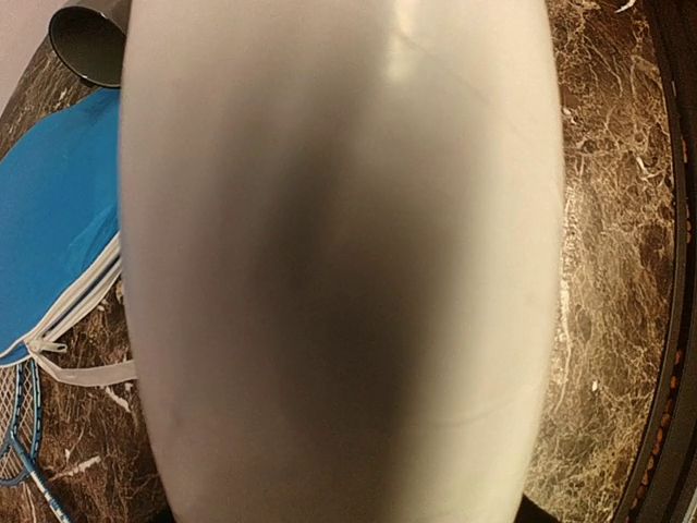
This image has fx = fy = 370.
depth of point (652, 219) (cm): 16.0
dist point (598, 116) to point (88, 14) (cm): 38.2
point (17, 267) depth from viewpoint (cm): 20.5
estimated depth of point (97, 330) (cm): 22.1
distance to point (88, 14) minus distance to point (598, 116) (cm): 3.2
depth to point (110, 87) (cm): 25.0
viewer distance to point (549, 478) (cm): 14.8
